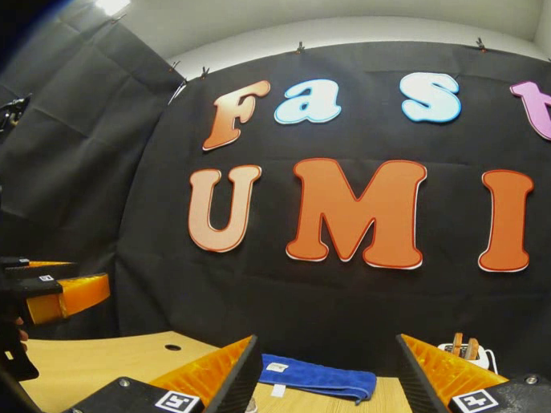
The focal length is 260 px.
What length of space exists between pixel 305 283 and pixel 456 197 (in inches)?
15.76

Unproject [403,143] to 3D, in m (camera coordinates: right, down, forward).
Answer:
(0.292, -0.174, 0.527)

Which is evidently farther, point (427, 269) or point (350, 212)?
point (350, 212)

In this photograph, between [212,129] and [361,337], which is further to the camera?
[212,129]

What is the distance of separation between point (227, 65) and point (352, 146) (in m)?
0.85

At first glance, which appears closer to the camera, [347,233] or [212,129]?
[347,233]

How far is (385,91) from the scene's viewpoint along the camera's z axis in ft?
1.96

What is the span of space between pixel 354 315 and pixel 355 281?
89mm

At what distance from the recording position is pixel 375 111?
0.59m

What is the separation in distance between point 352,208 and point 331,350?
38.0 cm

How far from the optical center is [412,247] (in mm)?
454

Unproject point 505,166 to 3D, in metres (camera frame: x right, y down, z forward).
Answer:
(0.509, -0.123, 0.396)

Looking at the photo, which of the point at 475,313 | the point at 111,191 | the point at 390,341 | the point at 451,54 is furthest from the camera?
the point at 111,191

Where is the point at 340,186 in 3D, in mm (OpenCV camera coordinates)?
(145, -53, 558)

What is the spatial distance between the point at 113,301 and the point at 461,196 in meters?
1.15

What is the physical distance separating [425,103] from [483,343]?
0.69m

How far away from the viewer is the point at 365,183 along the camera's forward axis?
53.7 centimetres

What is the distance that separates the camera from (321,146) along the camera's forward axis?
0.62 meters

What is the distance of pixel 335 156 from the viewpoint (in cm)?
59.4

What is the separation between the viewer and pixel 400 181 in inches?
19.69

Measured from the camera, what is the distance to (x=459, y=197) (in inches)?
17.11

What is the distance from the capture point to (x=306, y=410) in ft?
1.06

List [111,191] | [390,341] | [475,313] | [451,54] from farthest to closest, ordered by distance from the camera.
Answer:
1. [111,191]
2. [451,54]
3. [390,341]
4. [475,313]
